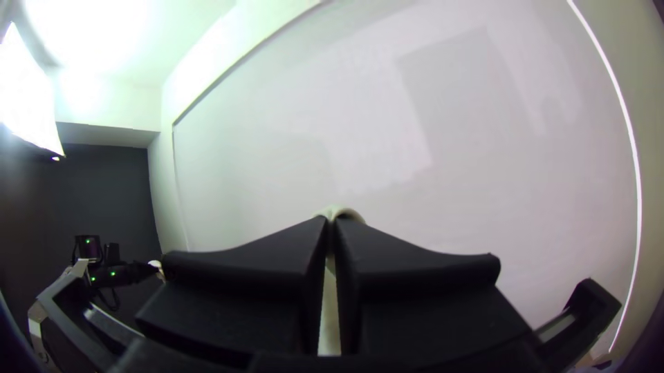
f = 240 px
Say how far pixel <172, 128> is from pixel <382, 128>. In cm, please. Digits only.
122.1

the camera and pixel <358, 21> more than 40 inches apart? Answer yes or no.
no

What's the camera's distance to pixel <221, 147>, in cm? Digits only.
91.4

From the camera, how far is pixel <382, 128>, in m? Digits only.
0.607

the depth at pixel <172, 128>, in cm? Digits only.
117.2

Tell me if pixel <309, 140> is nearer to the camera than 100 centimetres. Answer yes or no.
yes

